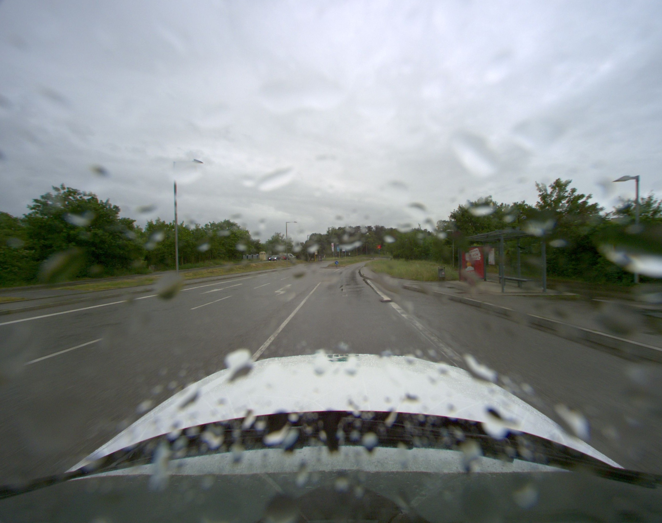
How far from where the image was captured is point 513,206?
33999 mm

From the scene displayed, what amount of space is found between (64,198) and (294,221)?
96.6ft

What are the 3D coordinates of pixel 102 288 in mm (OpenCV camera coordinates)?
(-11329, 1384, 12018)

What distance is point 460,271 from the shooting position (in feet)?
46.2

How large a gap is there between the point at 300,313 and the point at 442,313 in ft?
13.3

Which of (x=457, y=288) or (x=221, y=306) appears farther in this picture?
(x=457, y=288)

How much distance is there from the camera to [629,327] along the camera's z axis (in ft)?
14.7

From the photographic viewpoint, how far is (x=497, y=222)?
31644 mm

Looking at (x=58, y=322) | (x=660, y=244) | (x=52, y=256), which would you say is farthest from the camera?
(x=52, y=256)

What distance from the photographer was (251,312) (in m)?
7.36

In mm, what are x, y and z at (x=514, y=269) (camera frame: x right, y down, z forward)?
(13685, 746, 18953)

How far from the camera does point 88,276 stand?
63.2 feet

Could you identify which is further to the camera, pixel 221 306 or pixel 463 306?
pixel 221 306

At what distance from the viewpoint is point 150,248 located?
101 feet

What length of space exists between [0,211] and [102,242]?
18010 millimetres

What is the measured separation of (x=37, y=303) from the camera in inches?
332

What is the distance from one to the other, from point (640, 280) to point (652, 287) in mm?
1505

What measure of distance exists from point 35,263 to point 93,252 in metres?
3.27

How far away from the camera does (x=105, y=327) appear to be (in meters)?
5.80

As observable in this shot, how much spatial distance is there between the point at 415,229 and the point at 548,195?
114ft

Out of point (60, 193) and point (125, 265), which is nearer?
point (60, 193)

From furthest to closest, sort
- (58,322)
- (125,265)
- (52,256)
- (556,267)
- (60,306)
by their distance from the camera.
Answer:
(125,265) → (52,256) → (556,267) → (60,306) → (58,322)

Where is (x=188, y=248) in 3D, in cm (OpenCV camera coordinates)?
(-1886, -149, 3179)
